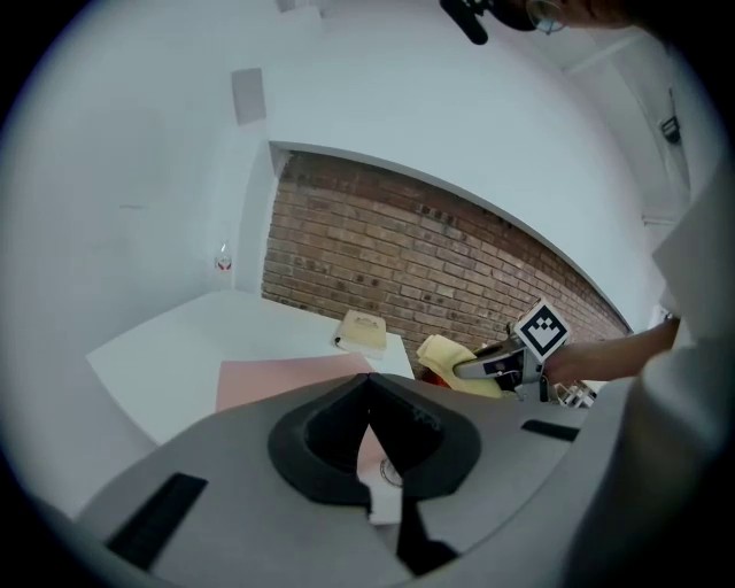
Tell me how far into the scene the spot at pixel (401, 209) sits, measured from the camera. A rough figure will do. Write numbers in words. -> seventy-eight centimetres
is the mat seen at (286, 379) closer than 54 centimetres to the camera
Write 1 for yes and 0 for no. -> 1
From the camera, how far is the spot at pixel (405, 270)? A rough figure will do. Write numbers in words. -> eighty-five centimetres
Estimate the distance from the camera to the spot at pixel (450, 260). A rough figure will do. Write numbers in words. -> eighty-four centimetres
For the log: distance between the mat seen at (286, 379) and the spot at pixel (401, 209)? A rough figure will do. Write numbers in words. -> eighty centimetres
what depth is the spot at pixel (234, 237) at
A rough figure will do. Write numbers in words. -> fifty-nine centimetres
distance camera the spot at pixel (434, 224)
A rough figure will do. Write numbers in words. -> eighty centimetres
